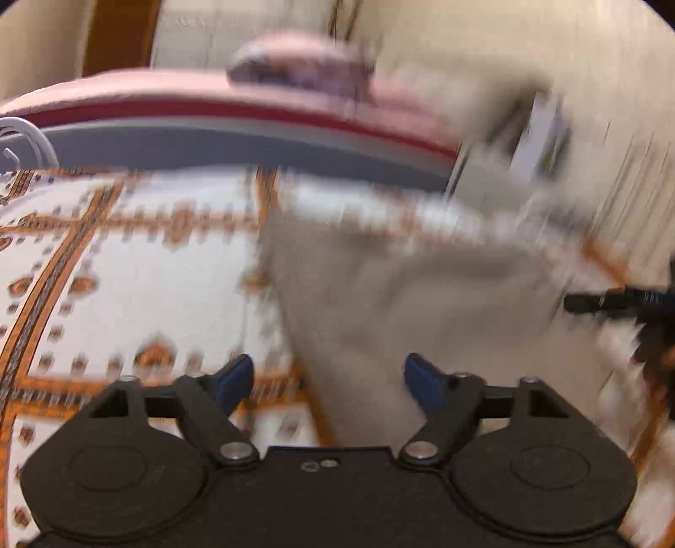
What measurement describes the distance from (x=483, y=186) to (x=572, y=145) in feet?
1.68

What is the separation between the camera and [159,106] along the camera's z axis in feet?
2.34

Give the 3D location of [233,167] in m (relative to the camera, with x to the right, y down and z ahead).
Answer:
(-0.288, -0.352, 0.858)

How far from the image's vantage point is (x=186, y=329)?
0.18 meters

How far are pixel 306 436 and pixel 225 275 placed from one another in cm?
13.7

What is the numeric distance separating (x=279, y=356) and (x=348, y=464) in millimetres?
134

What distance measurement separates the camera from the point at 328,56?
0.88 m

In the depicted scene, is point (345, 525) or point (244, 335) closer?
point (345, 525)

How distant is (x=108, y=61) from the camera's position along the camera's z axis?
2.20 m

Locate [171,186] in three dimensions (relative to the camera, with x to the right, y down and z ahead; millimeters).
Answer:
(-191, -120, 332)

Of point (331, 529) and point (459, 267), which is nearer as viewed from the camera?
point (331, 529)

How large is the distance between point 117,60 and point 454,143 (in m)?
3.72

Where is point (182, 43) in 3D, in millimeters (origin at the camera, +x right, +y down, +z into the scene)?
(-1573, -2568, 2304)

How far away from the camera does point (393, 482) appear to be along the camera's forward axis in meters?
0.05

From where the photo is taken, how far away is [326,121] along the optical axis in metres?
0.91

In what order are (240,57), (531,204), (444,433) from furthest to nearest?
1. (240,57)
2. (531,204)
3. (444,433)

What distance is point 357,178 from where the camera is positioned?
1.01 metres

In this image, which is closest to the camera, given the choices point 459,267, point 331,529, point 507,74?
point 331,529

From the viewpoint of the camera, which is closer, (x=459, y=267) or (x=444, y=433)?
(x=444, y=433)

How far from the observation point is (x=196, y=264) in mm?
234

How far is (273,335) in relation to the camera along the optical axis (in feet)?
0.65

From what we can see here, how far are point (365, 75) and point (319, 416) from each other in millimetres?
1172

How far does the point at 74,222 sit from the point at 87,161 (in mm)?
717
